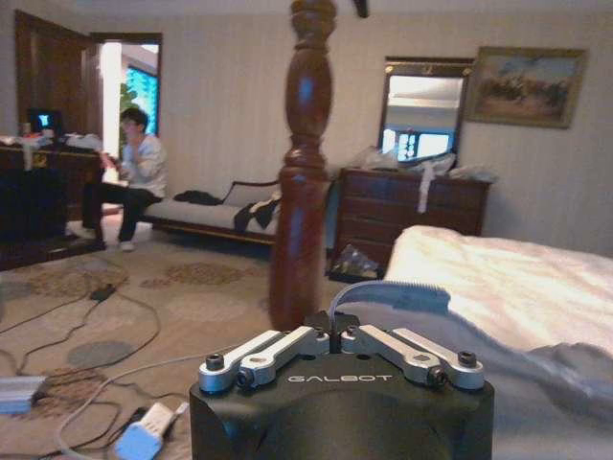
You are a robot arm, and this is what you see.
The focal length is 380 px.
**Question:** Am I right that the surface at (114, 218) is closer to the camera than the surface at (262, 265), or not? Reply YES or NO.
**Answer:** NO

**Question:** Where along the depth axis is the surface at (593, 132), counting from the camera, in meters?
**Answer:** 3.06 m

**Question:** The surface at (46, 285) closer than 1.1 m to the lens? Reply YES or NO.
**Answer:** NO

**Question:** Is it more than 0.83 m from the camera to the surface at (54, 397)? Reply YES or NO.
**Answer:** YES

